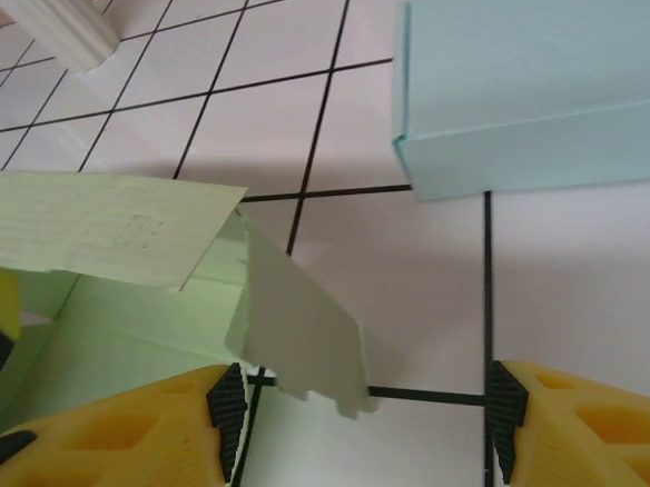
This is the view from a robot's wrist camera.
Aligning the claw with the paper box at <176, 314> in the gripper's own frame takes 9.8 cm to the left and 7.4 cm down.
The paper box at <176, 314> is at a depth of 23.3 cm.
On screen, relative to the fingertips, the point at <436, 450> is lower.
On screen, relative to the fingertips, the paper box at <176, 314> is higher.
